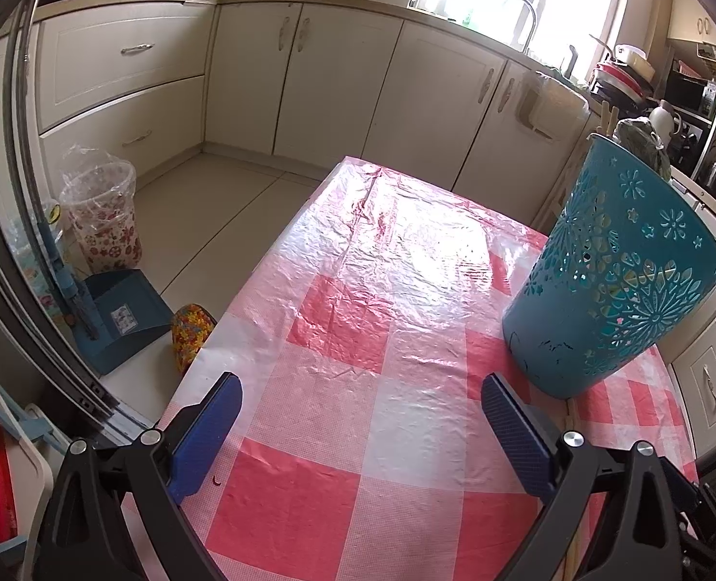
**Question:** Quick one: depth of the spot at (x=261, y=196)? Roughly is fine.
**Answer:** I'd estimate 105 cm.

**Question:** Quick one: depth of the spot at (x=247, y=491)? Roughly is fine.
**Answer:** I'd estimate 10 cm.

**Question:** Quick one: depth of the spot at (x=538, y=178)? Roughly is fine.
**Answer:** I'd estimate 98 cm.

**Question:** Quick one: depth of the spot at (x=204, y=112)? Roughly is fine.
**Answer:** I'd estimate 103 cm.

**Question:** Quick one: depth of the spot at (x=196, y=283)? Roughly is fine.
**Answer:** I'd estimate 72 cm.

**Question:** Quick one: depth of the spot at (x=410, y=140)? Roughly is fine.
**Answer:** I'd estimate 101 cm.

